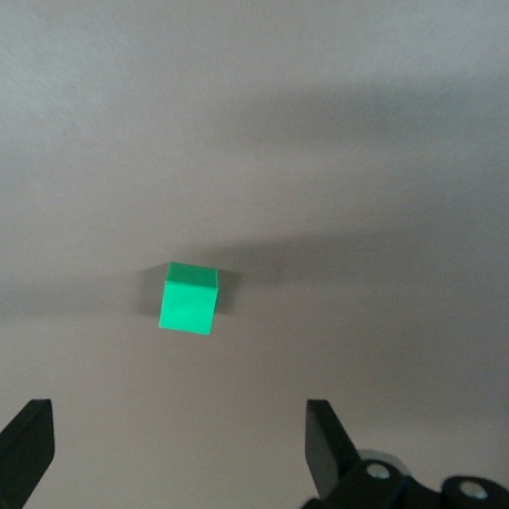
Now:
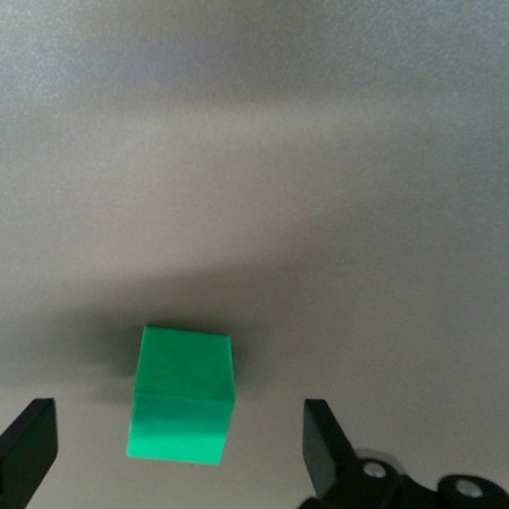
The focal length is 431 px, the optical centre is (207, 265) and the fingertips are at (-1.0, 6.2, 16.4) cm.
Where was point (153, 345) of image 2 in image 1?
[175, 268]
